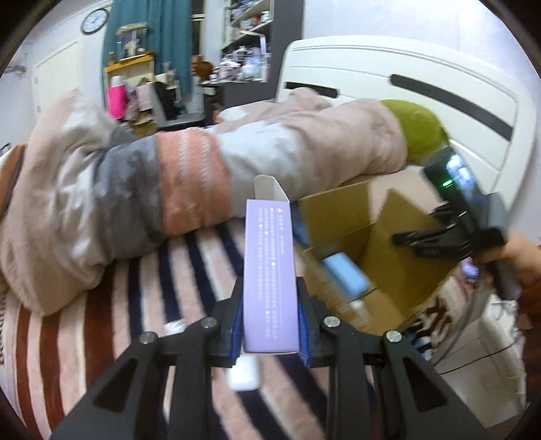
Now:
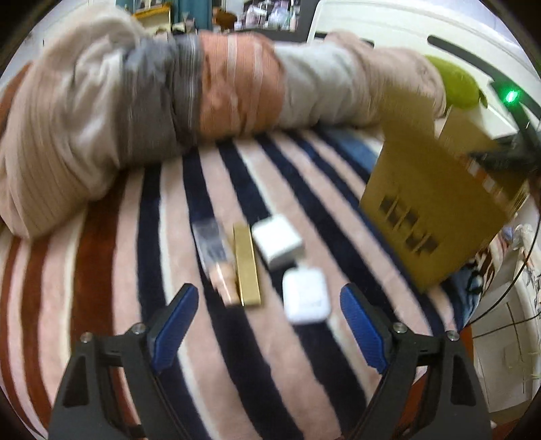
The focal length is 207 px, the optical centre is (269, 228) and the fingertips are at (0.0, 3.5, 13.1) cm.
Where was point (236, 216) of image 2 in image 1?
[197, 312]
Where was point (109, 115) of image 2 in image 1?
[92, 235]
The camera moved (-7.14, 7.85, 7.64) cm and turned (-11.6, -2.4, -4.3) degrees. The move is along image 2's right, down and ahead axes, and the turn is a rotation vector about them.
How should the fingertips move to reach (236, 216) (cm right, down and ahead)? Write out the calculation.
In image 1: (197, 312)
Lens distortion: too large to triangulate
Depth ≈ 25.0 cm
Right of the camera = (x - centre x) × depth / focal length = (236 - 269) × 25.0 / 207 = -4.0 cm
Down from the camera = (y - centre y) × depth / focal length = (216 - 228) × 25.0 / 207 = -1.4 cm
From the fingertips = (right, down, depth) - fingertips = (-4.0, -1.4, 25.0) - (0.0, 3.5, 13.1) = (-4.0, -4.9, 11.9) cm
Is that point where the fingertips would close? no
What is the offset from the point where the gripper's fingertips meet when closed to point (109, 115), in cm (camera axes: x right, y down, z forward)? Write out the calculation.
In image 1: (92, 235)
Lens distortion: too large to triangulate
Depth ≈ 16.2 cm
Right of the camera ≈ -19.0 cm
Down from the camera ≈ -13.5 cm
From the fingertips = (right, down, depth) - fingertips = (-19.0, -13.5, 16.2) - (0.0, 3.5, 13.1) = (-19.0, -17.0, 3.1) cm
Is that point where the fingertips would close? no
